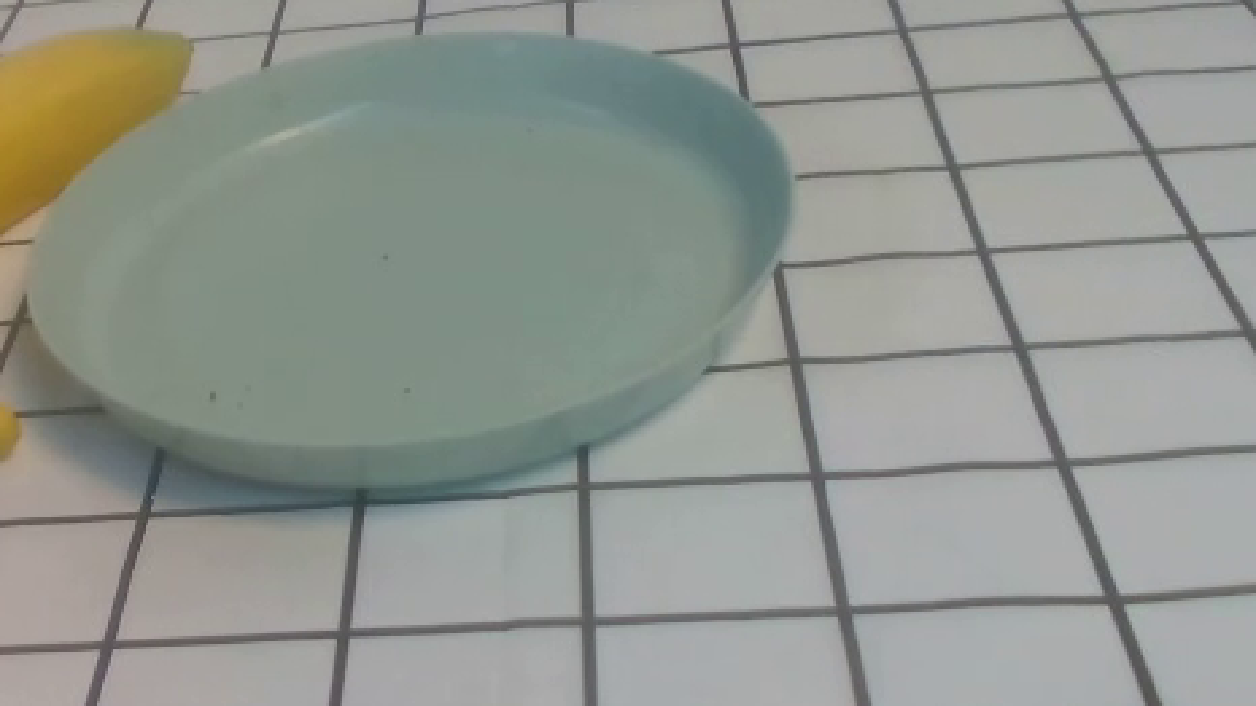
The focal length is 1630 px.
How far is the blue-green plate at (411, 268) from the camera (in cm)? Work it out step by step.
Actual span ≈ 18.1 cm
Edge pixels: (42, 338), (793, 188)
Span in the image = √((793 − 42)² + (338 − 188)²) = 766 px
Depth = focal length × actual span / span in the image = 1630 × 18.1 / 766 = 38.5 cm
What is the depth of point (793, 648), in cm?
30.3
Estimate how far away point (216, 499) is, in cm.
35.6
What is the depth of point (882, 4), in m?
0.489
